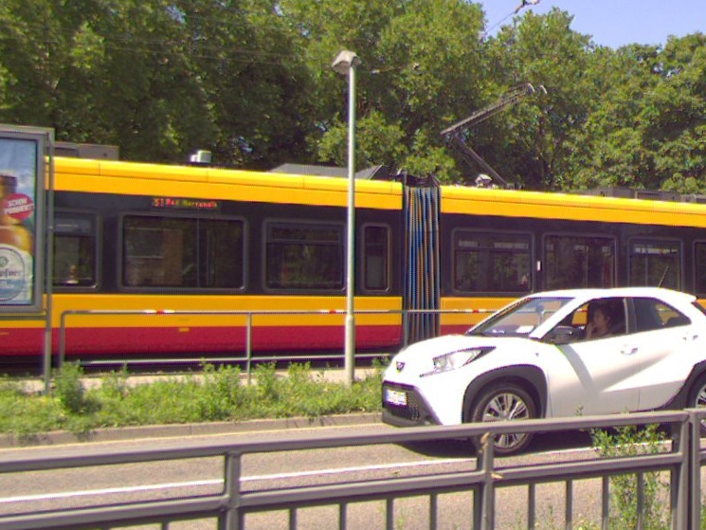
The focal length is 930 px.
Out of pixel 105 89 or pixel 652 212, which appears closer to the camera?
pixel 652 212

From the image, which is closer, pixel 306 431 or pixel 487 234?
pixel 306 431

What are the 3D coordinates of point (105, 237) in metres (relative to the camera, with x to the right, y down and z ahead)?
(-3.90, -0.43, 16.50)

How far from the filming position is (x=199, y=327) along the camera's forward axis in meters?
16.9

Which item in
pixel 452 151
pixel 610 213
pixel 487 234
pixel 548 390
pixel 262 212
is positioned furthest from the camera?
pixel 452 151

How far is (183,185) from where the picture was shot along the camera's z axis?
16.9 metres

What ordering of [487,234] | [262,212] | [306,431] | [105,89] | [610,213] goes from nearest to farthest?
[306,431], [262,212], [610,213], [487,234], [105,89]

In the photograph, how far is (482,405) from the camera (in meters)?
8.23

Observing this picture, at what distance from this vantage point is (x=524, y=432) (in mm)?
9191

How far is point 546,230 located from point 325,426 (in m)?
12.6

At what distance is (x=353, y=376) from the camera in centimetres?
1169

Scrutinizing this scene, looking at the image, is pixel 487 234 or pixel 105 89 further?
pixel 105 89

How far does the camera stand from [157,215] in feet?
61.9

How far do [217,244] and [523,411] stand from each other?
39.3ft

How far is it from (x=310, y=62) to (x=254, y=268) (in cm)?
4332

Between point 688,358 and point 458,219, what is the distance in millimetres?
9737

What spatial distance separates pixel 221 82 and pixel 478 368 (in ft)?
166

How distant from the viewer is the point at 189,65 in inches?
2236

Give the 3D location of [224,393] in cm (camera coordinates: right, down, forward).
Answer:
(-137, 138, 1092)

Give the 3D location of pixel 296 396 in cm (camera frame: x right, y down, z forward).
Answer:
(-60, 144, 1098)

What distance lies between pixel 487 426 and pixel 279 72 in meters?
62.5

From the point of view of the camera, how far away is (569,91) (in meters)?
71.3

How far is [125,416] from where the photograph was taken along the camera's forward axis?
403 inches
